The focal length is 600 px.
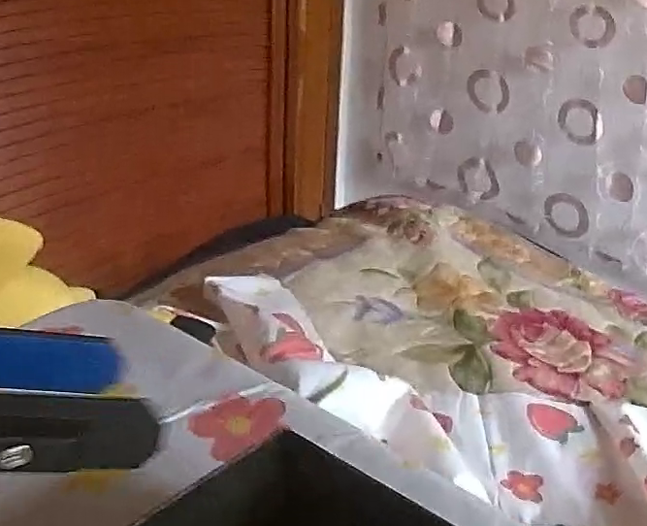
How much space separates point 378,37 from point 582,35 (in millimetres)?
742

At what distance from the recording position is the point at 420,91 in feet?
6.85

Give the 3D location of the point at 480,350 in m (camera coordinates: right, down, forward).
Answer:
(0.244, 0.130, 0.899)

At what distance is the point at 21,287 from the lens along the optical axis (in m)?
0.65

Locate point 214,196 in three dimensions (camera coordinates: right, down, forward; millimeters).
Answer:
(-216, -140, 1201)

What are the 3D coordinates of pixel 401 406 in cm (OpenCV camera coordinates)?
(9.2, 16.7, 68.6)

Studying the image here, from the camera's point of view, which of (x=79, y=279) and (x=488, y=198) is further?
(x=488, y=198)

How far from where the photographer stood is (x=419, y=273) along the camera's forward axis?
43.32 inches

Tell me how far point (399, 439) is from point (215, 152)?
2.398 feet

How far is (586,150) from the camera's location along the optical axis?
1780 millimetres

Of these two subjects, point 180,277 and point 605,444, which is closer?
point 605,444

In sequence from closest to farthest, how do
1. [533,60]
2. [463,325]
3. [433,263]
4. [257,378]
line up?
[257,378]
[463,325]
[433,263]
[533,60]

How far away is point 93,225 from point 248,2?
1.763ft

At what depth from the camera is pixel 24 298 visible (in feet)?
2.14

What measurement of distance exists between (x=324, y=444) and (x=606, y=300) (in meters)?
1.00

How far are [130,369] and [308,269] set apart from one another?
27.23 inches

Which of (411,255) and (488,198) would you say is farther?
(488,198)

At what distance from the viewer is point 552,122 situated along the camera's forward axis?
1.83 metres

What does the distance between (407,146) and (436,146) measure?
11.7cm

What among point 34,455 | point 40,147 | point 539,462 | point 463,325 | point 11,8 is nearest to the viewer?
point 34,455

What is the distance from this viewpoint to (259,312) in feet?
2.52

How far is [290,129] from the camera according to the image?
1.31 metres

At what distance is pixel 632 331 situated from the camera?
1017 millimetres
